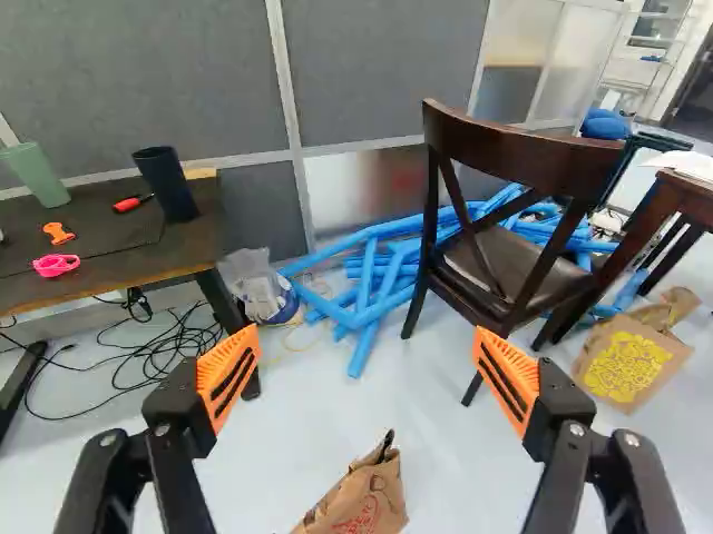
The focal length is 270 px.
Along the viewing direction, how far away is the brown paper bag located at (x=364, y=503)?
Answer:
Estimated at 60.5 cm.
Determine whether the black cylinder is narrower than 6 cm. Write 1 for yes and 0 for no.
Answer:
0
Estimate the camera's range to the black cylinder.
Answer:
Maybe 60.3 cm.
